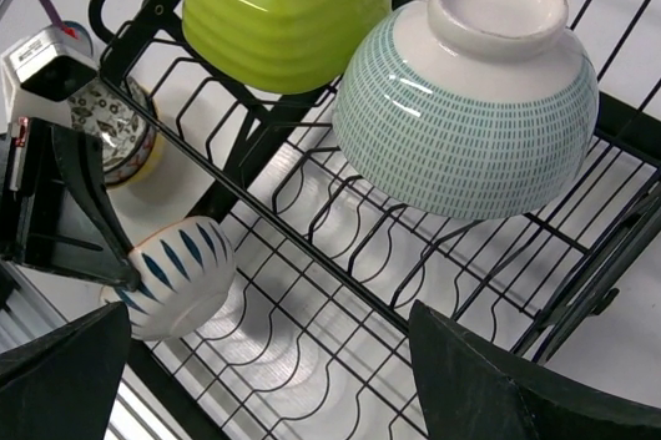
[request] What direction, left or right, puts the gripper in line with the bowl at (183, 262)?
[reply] left
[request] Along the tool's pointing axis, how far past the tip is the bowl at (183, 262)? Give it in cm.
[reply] 13.2
